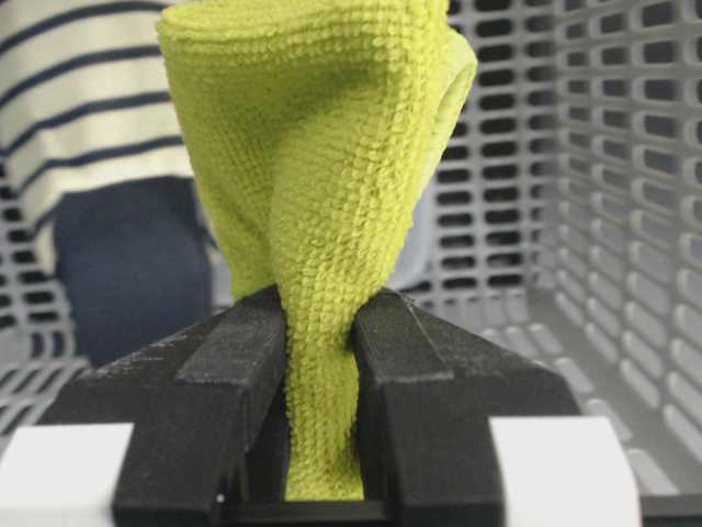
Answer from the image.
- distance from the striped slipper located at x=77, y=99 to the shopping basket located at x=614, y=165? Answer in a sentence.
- From the striped slipper located at x=77, y=99 to the shopping basket located at x=614, y=165 it is 24.6 cm.
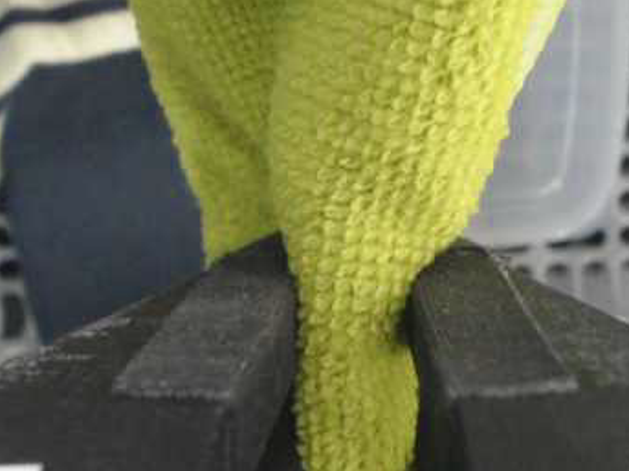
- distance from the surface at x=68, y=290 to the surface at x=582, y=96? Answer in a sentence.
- From the surface at x=68, y=290 to the surface at x=582, y=96 it is 16.5 cm.
